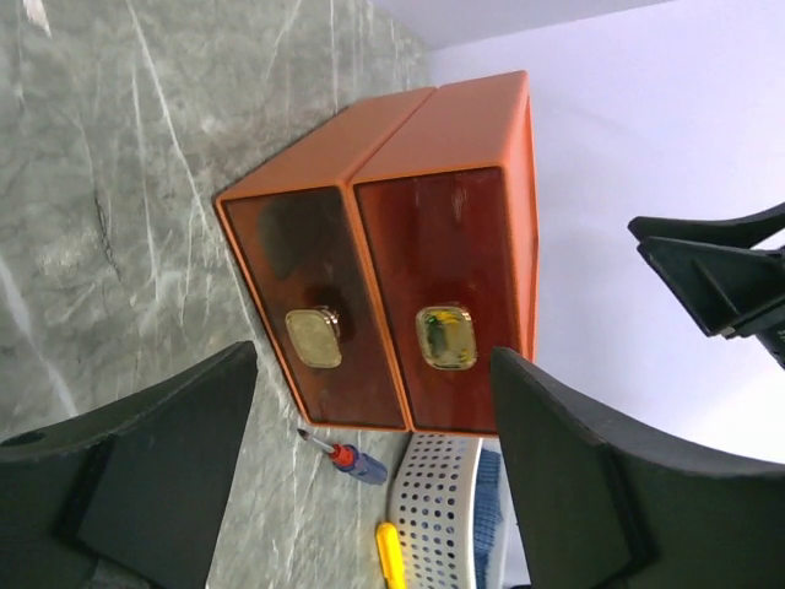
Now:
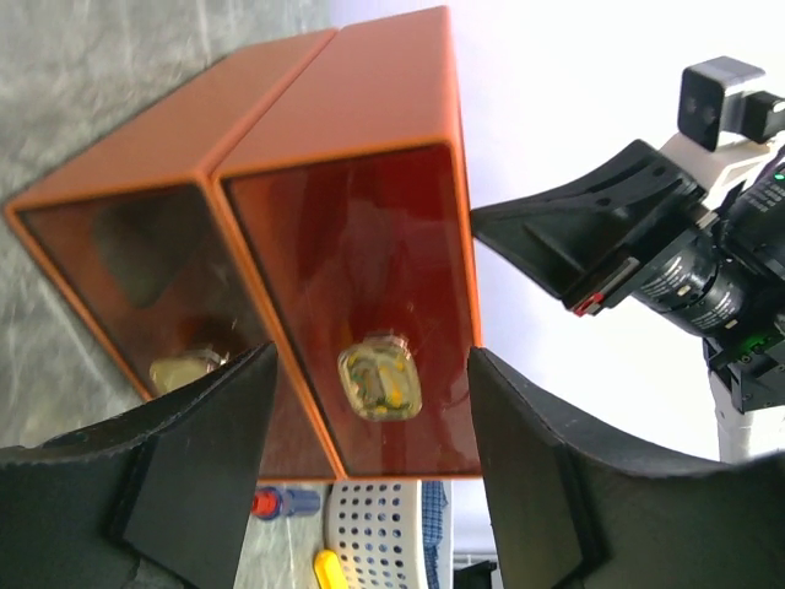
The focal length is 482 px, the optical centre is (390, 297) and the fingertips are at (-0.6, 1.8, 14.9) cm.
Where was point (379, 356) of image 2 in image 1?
[446, 315]
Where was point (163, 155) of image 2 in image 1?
[313, 171]
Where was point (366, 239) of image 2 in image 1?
[443, 232]
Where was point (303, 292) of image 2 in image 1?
[397, 268]
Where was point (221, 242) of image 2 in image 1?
[347, 229]
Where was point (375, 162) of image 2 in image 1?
[453, 178]
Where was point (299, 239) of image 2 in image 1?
[398, 230]
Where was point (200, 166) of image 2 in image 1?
[341, 176]
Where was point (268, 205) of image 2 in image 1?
[379, 205]
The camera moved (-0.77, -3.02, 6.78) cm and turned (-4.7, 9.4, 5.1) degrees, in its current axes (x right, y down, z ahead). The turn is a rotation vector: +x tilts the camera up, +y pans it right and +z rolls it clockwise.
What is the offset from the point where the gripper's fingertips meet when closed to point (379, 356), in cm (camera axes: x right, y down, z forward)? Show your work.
Match in image 1: (446, 315)
Lens distortion: small
With the camera's turn undone = (446, 315) rotated by (4.7, -9.4, -5.1) degrees = (366, 274)
Shift in y = 274 - 356 = -82 px
Pixels from centre = 274 - 297 = -23 px
Depth = (focal length * move down - pixels from centre * move ahead) / shift = (482 * (-3.02) - (-23) * 6.78) / (-82) = (-1455.64 - (-155.94)) / (-82) = -1299.7 / (-82) = 15.9 cm
Right of the camera = (x - centre x) * depth / focal length = (379 - 390) * 15.9 / 482 = -0.4 cm
Down from the camera = (y - centre y) * depth / focal length = (356 - 297) * 15.9 / 482 = 1.9 cm
Offset = (right, down, depth) - fingertips = (-0.4, 1.9, 15.9) - (-0.6, 1.8, 14.9) = (0.2, 0.1, 1.0) cm
Would closing now pinch that exact spot? yes
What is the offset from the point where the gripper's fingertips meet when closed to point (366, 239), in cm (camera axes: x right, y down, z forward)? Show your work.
Match in image 1: (443, 232)
Lens distortion: small
With the camera's turn undone = (443, 232) rotated by (4.7, -9.4, -5.1) degrees = (356, 190)
Shift in y = 190 - 239 = -49 px
Pixels from centre = 190 - 297 = -107 px
Depth = (focal length * move down - pixels from centre * move ahead) / shift = (482 * (-3.02) - (-107) * 6.78) / (-49) = (-1455.64 - (-725.46)) / (-49) = -730.18 / (-49) = 14.9 cm
Right of the camera = (x - centre x) * depth / focal length = (366 - 390) * 14.9 / 482 = -0.7 cm
Down from the camera = (y - centre y) * depth / focal length = (239 - 297) * 14.9 / 482 = -1.8 cm
Offset = (right, down, depth) - fingertips = (-0.7, -1.8, 14.9) - (-0.6, 1.8, 14.9) = (-0.1, -3.6, 0.0) cm
Would closing now pinch that exact spot? no
